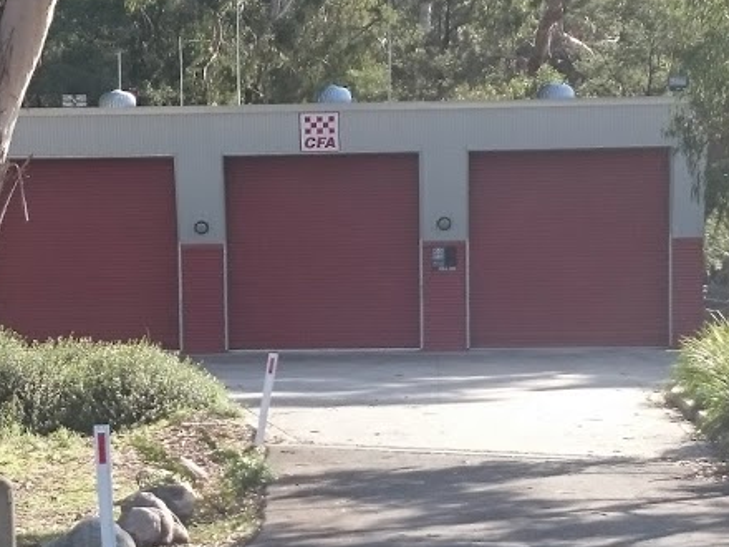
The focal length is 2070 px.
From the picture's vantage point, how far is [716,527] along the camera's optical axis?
50.9 ft

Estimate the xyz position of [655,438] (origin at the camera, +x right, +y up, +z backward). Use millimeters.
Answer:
(3198, -1822, -23025)

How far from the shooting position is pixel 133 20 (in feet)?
153

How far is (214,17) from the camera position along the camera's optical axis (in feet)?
151

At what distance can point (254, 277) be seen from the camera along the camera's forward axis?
128 ft

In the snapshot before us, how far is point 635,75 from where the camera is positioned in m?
50.8

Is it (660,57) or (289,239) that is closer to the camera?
(289,239)

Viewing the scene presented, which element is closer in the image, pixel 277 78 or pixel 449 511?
pixel 449 511

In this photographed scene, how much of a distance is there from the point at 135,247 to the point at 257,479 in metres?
20.6

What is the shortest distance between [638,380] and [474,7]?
784 inches

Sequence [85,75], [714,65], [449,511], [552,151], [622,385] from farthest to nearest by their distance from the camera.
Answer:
[85,75], [552,151], [622,385], [714,65], [449,511]

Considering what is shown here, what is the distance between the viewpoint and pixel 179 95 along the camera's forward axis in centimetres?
4655

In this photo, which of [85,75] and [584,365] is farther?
[85,75]

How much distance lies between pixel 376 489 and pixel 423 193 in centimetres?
2086

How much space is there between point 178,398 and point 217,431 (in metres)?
1.52

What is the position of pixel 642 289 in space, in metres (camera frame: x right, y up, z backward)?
(5.20, -0.30, -39.33)

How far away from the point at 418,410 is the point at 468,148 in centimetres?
1268

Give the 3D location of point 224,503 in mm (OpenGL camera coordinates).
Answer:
(-1186, -1949, -17474)

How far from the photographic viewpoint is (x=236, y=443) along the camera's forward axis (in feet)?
71.6

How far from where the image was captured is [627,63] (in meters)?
50.9

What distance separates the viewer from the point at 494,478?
18.7m

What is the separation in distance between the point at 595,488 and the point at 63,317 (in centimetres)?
2192

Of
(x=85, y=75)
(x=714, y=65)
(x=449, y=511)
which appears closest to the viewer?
(x=449, y=511)
